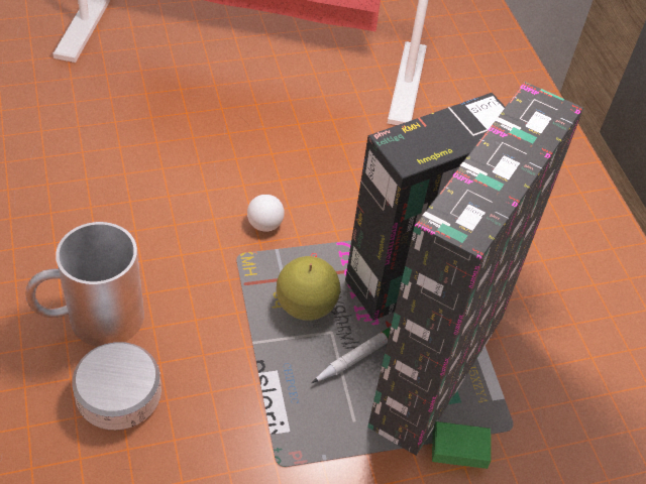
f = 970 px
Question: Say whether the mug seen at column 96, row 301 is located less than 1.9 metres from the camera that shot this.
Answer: Yes.

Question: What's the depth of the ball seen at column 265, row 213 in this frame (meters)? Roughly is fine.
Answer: The depth is 1.09 metres.

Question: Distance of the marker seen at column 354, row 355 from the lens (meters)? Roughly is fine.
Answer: Close to 1.01 metres.

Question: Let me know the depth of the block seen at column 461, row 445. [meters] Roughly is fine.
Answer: Around 0.95 metres.

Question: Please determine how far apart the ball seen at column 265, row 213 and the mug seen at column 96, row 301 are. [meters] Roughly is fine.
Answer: Around 0.23 metres, point to point.

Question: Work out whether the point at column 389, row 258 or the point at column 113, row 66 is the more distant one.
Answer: The point at column 113, row 66 sits farther back.

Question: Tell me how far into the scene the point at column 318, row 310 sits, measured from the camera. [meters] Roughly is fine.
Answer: Roughly 1.01 metres from the viewpoint.

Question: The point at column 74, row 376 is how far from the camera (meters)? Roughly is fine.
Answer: The camera is 0.95 metres from the point at column 74, row 376.

